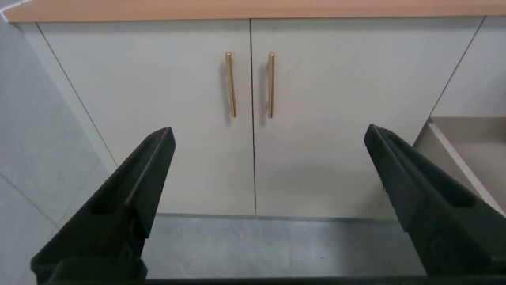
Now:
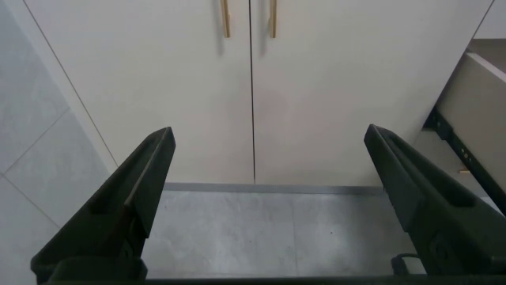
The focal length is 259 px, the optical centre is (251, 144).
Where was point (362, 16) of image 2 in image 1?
[342, 101]
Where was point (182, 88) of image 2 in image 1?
[195, 147]
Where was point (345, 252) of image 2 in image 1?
[335, 275]
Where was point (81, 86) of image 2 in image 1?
[111, 145]
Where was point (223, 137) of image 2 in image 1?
[229, 181]
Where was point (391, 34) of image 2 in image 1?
[366, 113]
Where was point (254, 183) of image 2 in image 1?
[255, 214]
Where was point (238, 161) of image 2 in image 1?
[241, 199]
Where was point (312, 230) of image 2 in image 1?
[306, 256]
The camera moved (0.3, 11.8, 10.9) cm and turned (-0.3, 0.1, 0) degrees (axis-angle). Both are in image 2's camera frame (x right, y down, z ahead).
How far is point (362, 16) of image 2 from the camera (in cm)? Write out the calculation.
In image 1: (342, 101)
Lens distortion: small
Without the rotation = (342, 101) rotated by (0.3, -0.1, 0) degrees = (342, 100)
Shift in y = 100 - 16 = 84 px
Pixels from centre = 100 - 144 = -44 px
Depth = (focal length · move down - pixels from centre · move ahead) / shift = (259 · 11.8 - (-44) · 10.9) / 84 = (3056.2 - (-479.6)) / 84 = 3535.8 / 84 = 42.1 cm
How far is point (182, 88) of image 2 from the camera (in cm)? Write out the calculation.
In image 1: (195, 147)
Lens distortion: small
Without the rotation = (195, 147) rotated by (0.3, -0.1, 0) degrees = (195, 146)
Shift in y = 146 - 88 = 58 px
Pixels from centre = 146 - 144 = 2 px
Depth = (focal length · move down - pixels from centre · move ahead) / shift = (259 · 11.8 - 2 · 10.9) / 58 = (3056.2 - 21.8) / 58 = 3034.4 / 58 = 52.3 cm
